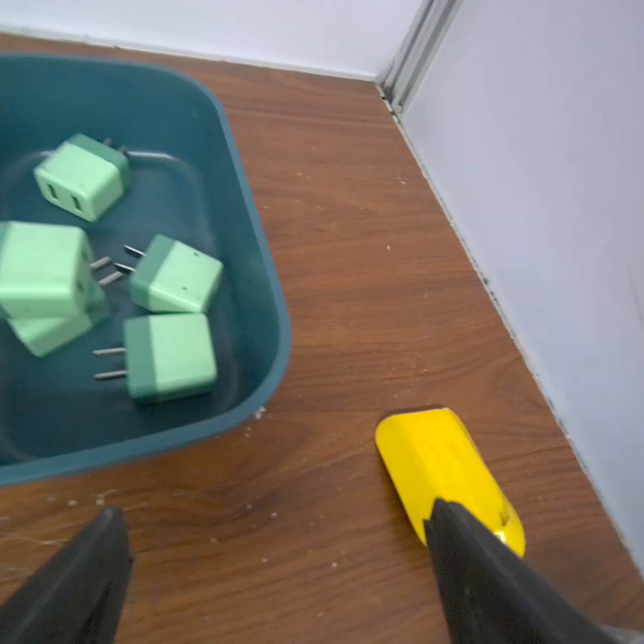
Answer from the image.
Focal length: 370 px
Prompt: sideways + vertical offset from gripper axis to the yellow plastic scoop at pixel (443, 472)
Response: right by 10.7 cm, then down by 9.3 cm

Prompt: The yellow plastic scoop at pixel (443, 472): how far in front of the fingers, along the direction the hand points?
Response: 10.2 cm

